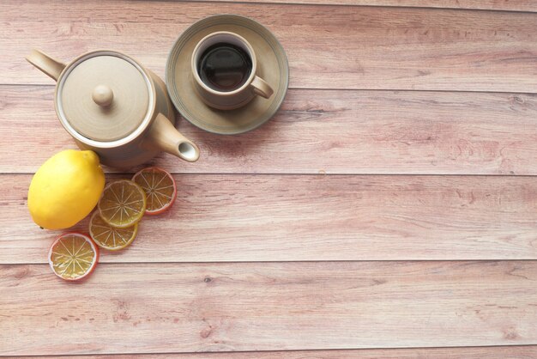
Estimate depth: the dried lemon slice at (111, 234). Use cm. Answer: It's about 91.3 centimeters away.
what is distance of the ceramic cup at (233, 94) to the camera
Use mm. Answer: About 853 millimeters from the camera.
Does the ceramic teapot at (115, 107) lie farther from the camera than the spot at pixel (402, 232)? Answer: no
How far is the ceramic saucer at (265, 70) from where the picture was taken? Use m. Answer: 0.903 meters, roughly.
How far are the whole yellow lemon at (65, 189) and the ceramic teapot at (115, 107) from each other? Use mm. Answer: I'd say 105 millimeters.
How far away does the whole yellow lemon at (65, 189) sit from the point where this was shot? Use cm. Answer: That's 82.0 centimeters.
